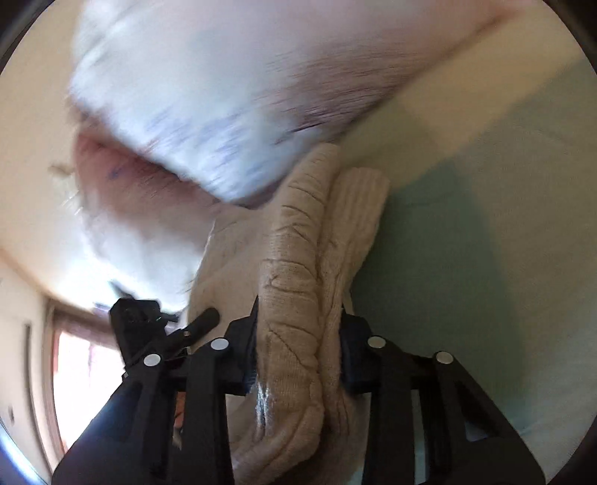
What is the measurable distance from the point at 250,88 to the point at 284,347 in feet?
0.56

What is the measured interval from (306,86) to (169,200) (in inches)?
9.98

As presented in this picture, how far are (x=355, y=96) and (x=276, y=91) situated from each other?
6.1 cm

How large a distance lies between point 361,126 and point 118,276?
0.55 metres

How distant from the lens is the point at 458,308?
0.280 feet

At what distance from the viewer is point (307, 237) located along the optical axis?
102 mm

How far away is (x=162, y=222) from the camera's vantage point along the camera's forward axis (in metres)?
0.30

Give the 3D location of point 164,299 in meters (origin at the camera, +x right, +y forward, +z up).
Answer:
(-0.348, 0.510, -0.148)

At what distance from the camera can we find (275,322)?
0.08m

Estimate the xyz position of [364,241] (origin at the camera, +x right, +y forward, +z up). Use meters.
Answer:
(0.033, 0.115, 0.000)

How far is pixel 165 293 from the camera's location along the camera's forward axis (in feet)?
1.55

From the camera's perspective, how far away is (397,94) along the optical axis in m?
0.14

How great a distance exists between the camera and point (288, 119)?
0.17 metres

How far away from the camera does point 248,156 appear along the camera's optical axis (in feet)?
0.70

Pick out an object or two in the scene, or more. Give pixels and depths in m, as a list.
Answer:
- sweater (295, 269): 0.093 m

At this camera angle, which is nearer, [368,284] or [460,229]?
[460,229]

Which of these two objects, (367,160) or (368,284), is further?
(367,160)

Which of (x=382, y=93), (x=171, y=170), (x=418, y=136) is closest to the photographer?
(x=418, y=136)
